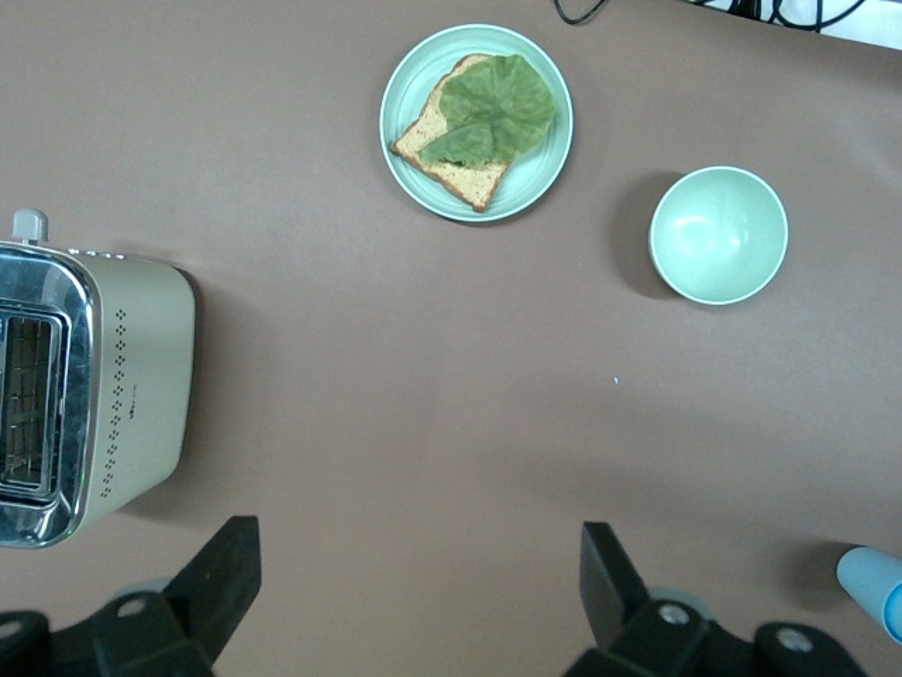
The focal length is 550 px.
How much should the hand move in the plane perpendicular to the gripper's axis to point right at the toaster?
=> left 283 mm, up 55 mm
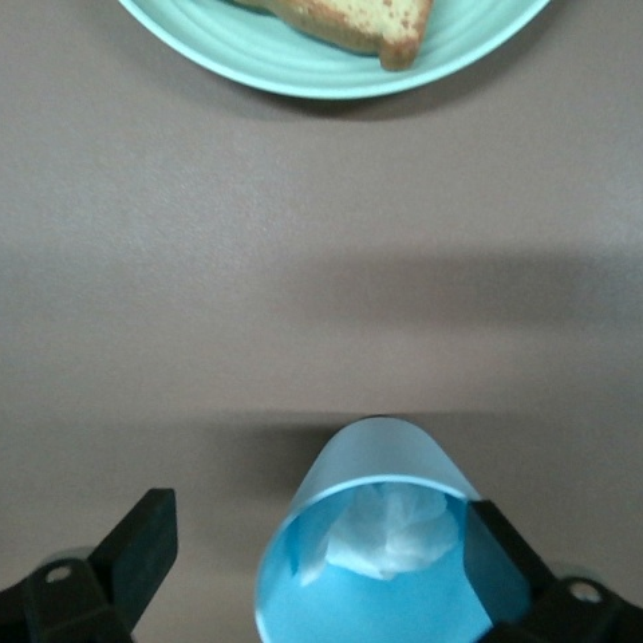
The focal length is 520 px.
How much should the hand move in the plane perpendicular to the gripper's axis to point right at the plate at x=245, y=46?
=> left 31 mm, up 165 mm
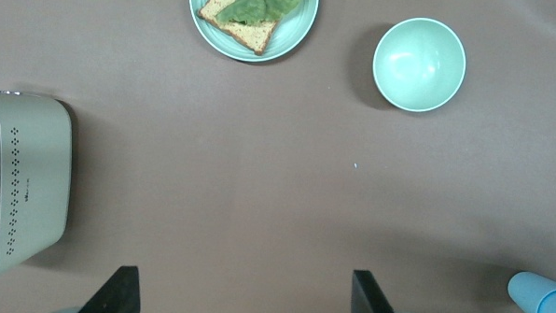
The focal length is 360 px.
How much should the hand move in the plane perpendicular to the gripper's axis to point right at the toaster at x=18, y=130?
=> left 316 mm, up 64 mm
